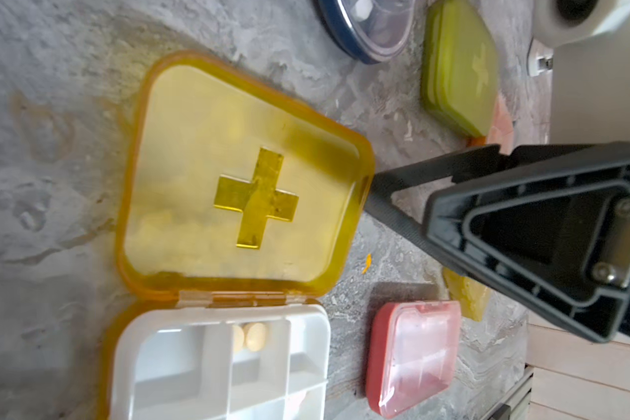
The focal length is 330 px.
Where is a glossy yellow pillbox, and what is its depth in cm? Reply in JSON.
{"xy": [251, 175], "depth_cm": 13.7}
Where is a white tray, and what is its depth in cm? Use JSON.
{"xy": [248, 397], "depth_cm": 12.7}
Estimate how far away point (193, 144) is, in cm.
11.9
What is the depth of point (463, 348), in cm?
34.9
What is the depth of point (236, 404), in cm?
12.2
